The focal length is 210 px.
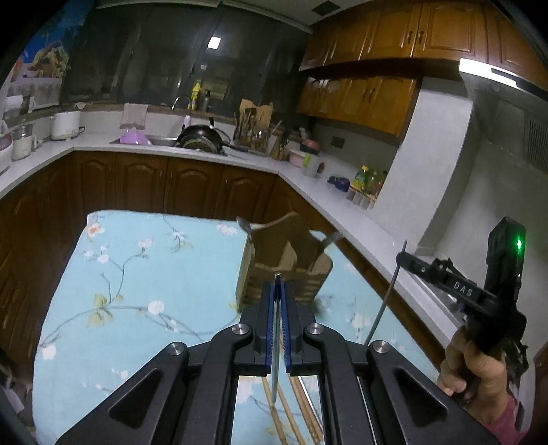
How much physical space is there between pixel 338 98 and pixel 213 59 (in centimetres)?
112.1

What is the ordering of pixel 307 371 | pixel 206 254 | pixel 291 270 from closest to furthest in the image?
pixel 307 371 < pixel 291 270 < pixel 206 254

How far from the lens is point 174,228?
54.7 centimetres

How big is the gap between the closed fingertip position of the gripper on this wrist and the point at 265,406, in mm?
227

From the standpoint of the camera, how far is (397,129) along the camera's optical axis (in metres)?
0.90

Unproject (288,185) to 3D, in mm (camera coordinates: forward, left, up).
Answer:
(1327, -93, 289)

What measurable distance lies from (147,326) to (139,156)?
1.17 meters

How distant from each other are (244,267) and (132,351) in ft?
0.80

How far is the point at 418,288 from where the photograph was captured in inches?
22.62

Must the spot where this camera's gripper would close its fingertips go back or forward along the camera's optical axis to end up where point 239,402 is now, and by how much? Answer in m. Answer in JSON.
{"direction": "forward", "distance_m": 0.094}

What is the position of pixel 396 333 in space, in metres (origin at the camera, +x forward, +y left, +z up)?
(0.414, -0.289, -0.238)

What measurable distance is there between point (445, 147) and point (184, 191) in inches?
58.07

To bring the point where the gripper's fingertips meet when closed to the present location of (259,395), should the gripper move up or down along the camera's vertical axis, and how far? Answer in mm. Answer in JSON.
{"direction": "down", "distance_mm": 194}

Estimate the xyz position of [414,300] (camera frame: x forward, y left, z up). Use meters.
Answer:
(0.511, -0.405, -0.196)

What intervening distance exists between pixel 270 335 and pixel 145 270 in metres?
0.41

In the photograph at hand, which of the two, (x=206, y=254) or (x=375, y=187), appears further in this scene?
(x=375, y=187)

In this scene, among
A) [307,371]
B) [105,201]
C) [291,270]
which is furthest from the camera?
[105,201]

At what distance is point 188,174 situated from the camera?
4.100 feet

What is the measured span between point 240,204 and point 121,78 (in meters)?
1.57

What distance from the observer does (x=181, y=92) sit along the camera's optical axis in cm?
144.9

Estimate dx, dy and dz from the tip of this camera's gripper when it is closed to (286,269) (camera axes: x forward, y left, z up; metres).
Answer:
(0.220, -0.021, -0.025)

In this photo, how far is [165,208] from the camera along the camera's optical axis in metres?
1.31

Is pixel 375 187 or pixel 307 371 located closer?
pixel 307 371

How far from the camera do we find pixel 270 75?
1.65 metres

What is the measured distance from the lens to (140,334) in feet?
0.86

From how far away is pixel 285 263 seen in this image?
0.36 m

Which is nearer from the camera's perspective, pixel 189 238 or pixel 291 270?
pixel 291 270
